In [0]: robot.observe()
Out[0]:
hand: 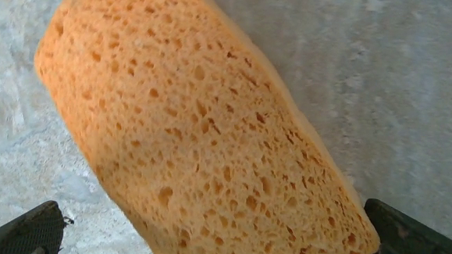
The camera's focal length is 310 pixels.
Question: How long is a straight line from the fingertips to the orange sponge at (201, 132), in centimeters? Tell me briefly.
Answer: That's about 2.9 centimeters.

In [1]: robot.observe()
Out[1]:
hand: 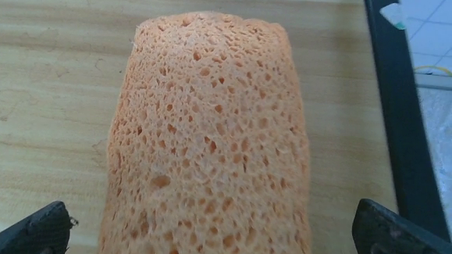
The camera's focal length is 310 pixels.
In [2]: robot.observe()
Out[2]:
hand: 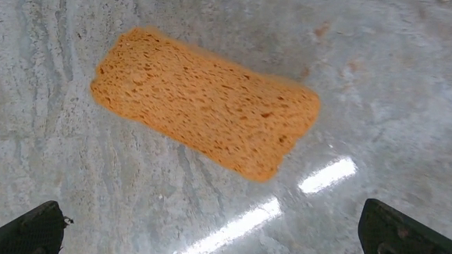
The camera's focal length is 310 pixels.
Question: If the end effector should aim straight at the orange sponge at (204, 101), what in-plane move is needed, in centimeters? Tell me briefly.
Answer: I'd say 0.4 centimeters to the left and 0.6 centimeters up.

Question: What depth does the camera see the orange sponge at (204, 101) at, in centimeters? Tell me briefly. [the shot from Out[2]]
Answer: Estimated at 15.8 centimeters.

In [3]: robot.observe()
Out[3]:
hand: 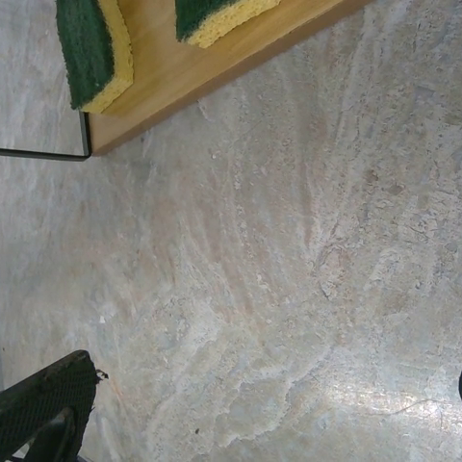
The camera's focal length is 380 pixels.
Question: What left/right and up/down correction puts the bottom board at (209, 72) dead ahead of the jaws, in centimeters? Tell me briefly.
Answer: Move 4.2 centimeters to the left and 6.0 centimeters up.

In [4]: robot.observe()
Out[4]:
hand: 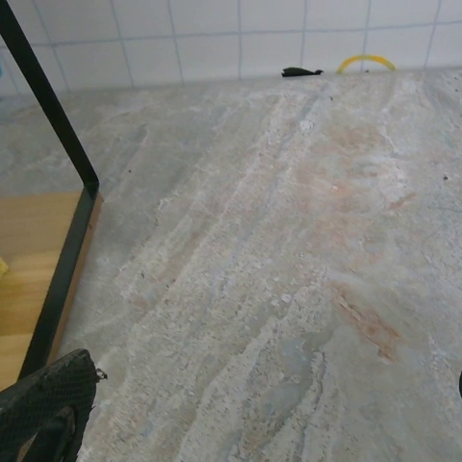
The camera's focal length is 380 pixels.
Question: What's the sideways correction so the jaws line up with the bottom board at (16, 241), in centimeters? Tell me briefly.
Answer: For the bottom board at (16, 241): 17.7 centimeters to the left.

